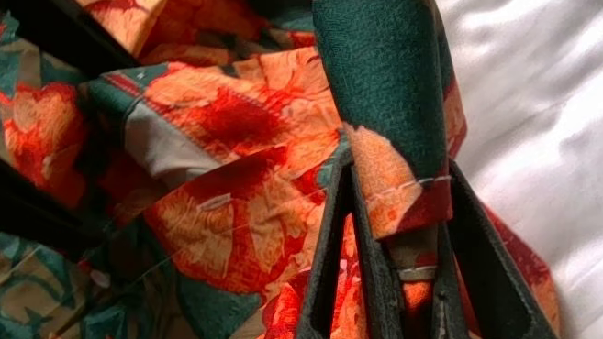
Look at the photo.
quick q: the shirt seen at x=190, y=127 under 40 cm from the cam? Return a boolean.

true

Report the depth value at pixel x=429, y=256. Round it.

Somewhere near 9 cm.

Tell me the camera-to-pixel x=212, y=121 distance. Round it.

Around 25 cm.

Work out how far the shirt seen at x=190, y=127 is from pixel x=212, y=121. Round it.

About 1 cm apart.

